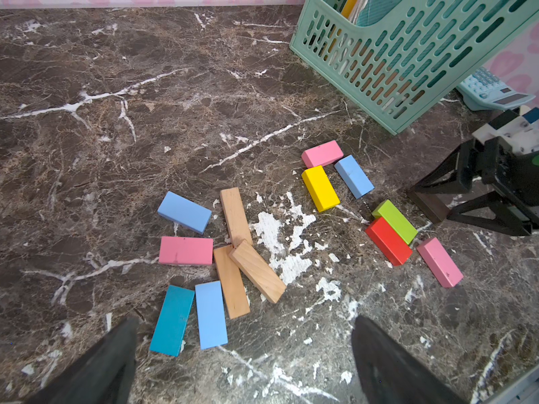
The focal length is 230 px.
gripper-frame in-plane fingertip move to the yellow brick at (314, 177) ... 10.1 cm right, 3.2 cm down
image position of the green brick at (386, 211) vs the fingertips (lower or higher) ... higher
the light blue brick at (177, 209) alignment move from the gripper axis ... 8.4 cm left, 4.7 cm down
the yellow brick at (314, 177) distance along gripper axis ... 24.6 cm
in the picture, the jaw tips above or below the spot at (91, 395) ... above
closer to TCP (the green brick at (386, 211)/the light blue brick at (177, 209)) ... the light blue brick
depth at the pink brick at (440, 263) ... 32.0 cm
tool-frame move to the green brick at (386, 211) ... 20.7 cm right, 7.4 cm down, 22.7 cm forward
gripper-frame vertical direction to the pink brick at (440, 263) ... down
